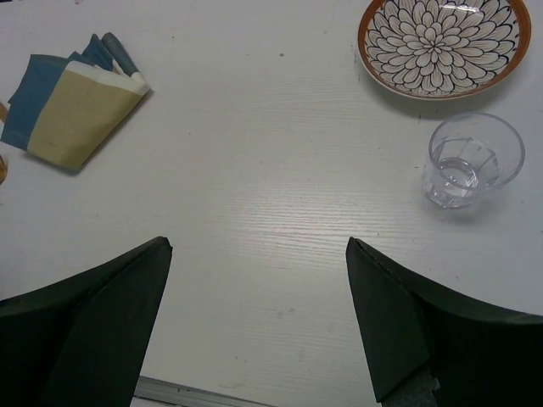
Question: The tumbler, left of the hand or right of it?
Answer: Right for the tumbler.

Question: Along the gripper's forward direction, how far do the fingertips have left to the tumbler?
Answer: I'd say 8.6 inches.

